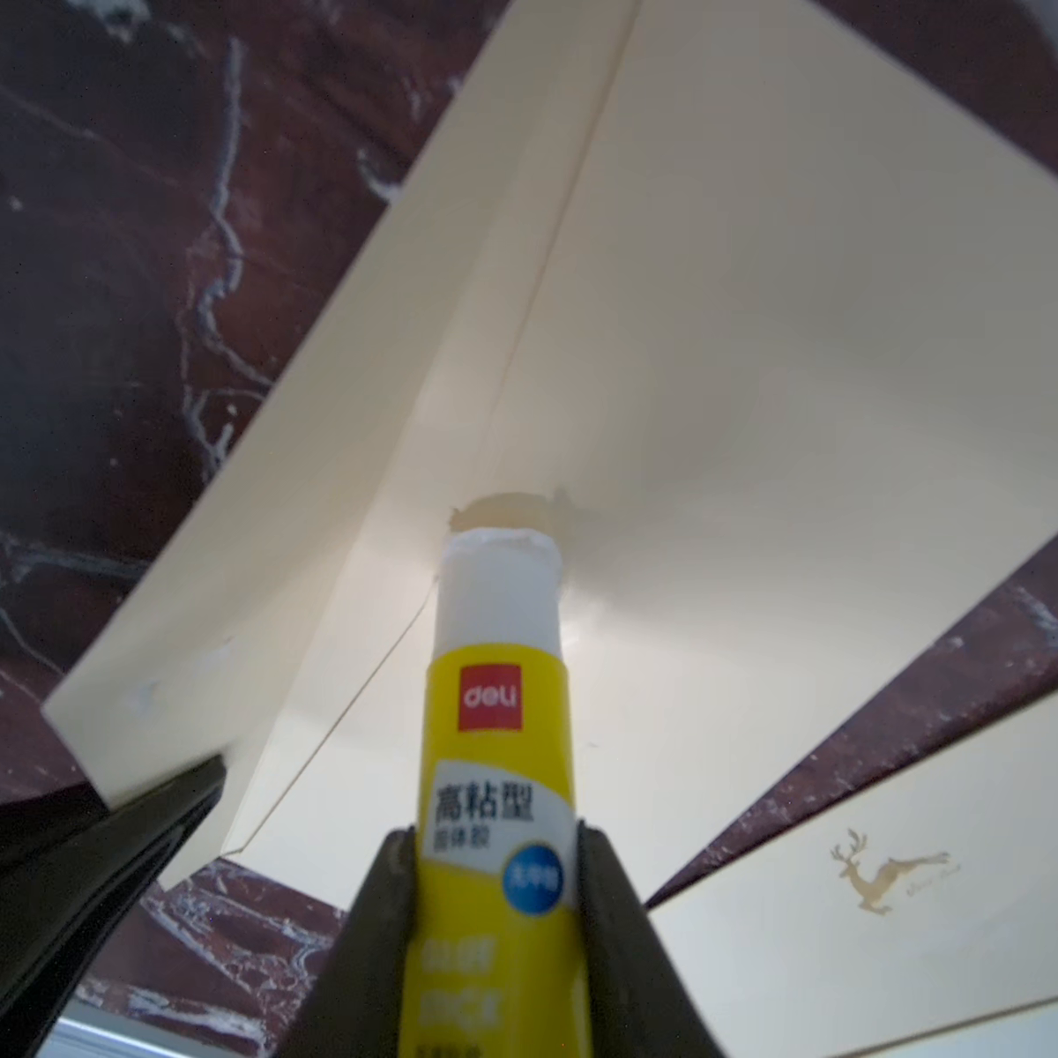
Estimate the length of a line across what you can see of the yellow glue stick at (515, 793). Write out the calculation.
Real size ≈ 2.3 cm
Edge pixels: (420, 793), (573, 793)
Size in pixels = 573 − 420 = 153 px
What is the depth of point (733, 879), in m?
0.157
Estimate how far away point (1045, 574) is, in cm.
11.1
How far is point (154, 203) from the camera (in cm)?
9.8
